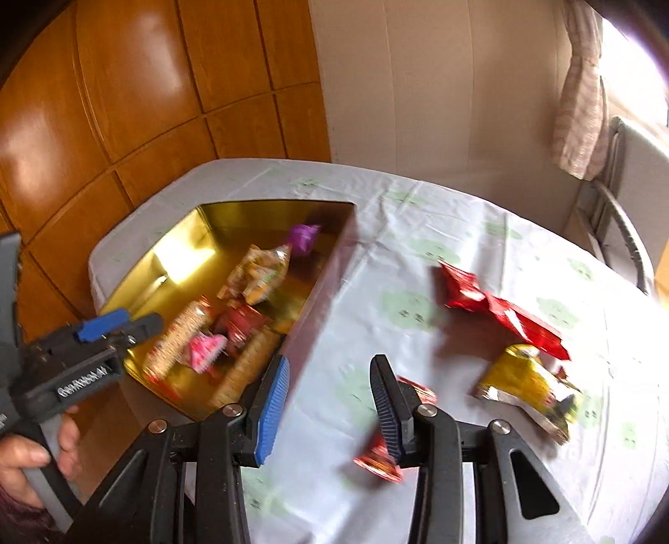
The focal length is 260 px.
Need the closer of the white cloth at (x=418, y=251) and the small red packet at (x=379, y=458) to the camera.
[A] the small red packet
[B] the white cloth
[A]
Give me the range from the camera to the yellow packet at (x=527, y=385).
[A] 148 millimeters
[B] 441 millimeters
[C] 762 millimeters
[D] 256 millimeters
[A]
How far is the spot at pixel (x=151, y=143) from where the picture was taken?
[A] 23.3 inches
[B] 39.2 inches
[A]
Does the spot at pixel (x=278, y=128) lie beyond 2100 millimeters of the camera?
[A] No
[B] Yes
[A]
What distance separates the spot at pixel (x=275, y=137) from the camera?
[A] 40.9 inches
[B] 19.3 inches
[A]
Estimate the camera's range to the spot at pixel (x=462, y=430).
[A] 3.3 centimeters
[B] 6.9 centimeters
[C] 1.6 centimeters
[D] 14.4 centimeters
[B]
